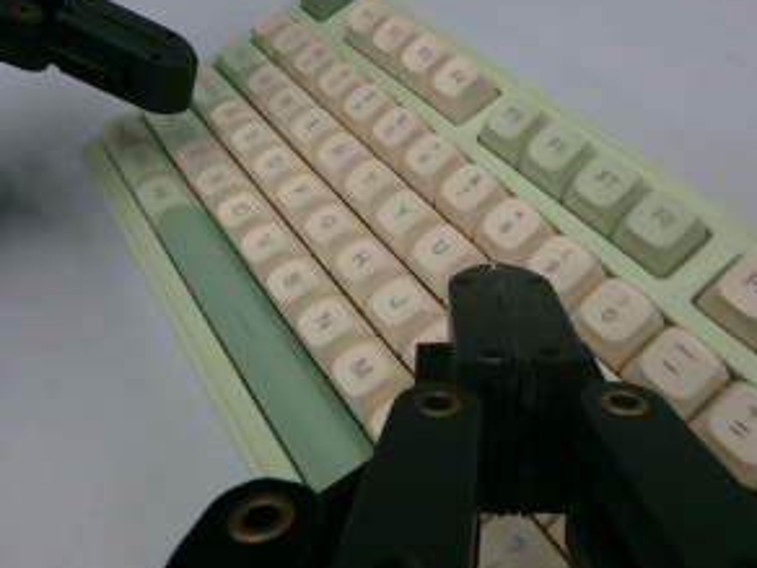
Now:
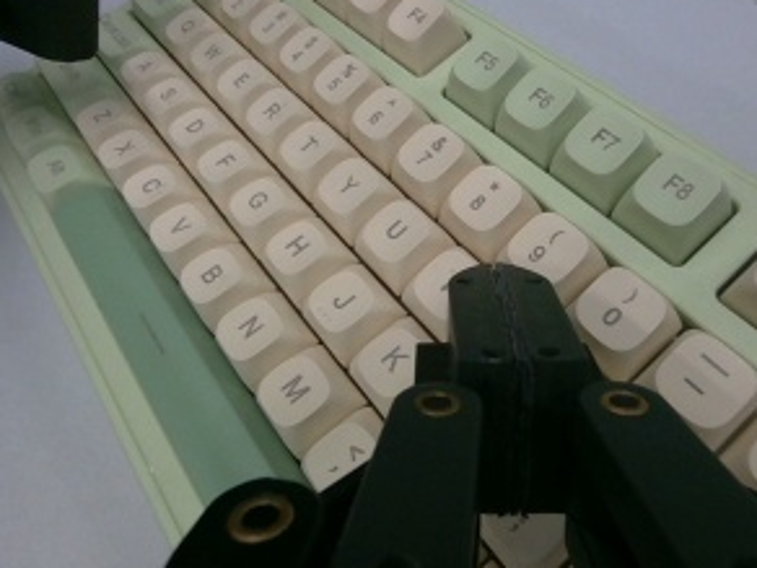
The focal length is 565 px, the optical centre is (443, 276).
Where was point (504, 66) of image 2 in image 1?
[527, 119]
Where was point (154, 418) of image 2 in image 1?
[247, 391]
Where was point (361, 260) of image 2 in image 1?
[411, 271]
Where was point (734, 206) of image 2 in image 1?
[708, 232]
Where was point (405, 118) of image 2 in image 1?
[448, 159]
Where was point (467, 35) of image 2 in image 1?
[498, 92]
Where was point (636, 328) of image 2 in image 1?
[627, 324]
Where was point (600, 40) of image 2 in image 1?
[608, 94]
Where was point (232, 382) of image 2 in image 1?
[309, 363]
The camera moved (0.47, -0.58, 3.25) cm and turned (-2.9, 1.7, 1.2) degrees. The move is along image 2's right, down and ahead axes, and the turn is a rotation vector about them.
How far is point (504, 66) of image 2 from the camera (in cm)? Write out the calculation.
Match in image 1: (527, 119)
Lens distortion: small
Corrected for the turn = (527, 119) rotated by (2.9, -1.7, -1.2) degrees = (507, 87)
Shift in y = 87 - 66 = 21 px
Pixels from centre = 87 - 276 = -189 px
Depth = (focal length · move down - pixels from centre · move ahead) / shift = (565 · (-0.58) - (-189) · 3.25) / 21 = (-327.7 - (-614.25)) / 21 = 286.55 / 21 = 13.6 cm
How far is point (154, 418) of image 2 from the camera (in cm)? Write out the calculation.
Match in image 1: (247, 391)
Lens distortion: small
Corrected for the turn = (247, 391) rotated by (2.9, -1.7, -1.2) degrees = (232, 367)
Shift in x = 232 - 154 = 78 px
Pixels from centre = 232 - 443 = -211 px
Depth = (focal length · move right - pixels from centre · move ahead) / shift = (565 · 0.47 - (-211) · 3.25) / 78 = (265.55 - (-685.75)) / 78 = 951.3 / 78 = 12.2 cm
